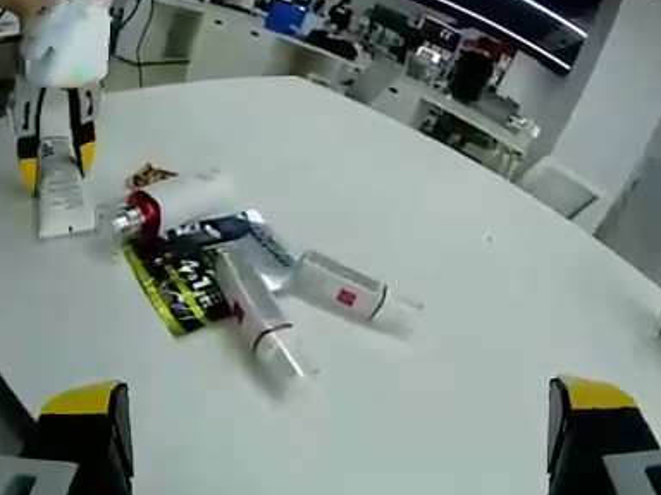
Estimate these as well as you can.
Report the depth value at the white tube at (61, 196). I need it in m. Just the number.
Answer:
0.275
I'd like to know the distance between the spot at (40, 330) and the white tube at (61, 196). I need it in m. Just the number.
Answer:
0.145
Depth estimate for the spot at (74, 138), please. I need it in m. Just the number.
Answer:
0.289
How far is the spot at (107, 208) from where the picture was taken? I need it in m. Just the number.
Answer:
0.275
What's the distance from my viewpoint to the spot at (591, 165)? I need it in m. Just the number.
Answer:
2.245
